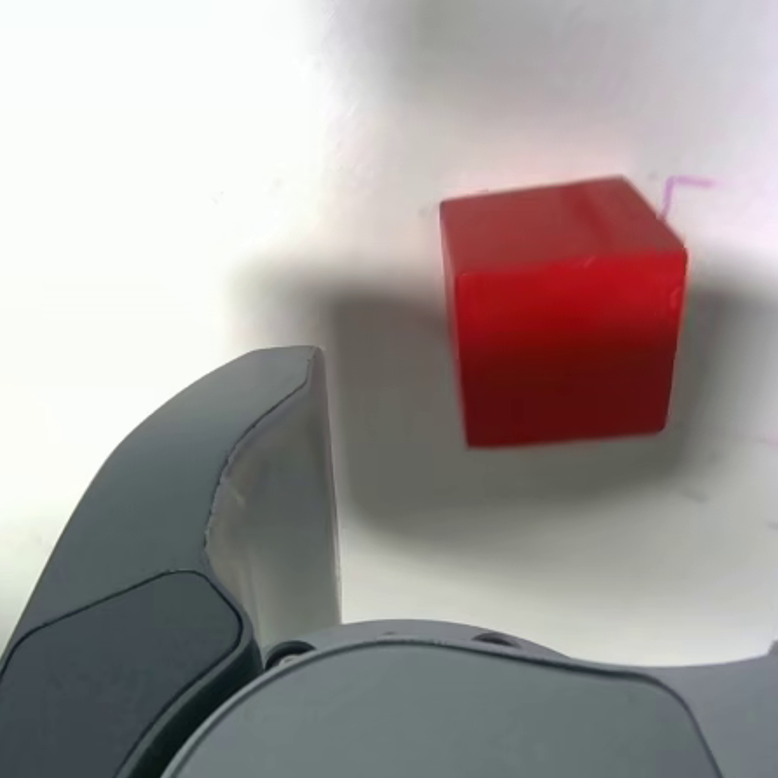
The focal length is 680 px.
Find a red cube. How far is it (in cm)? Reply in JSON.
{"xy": [567, 274], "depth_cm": 12.0}
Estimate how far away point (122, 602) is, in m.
0.072
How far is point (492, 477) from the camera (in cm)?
19.7
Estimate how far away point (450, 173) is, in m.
0.148
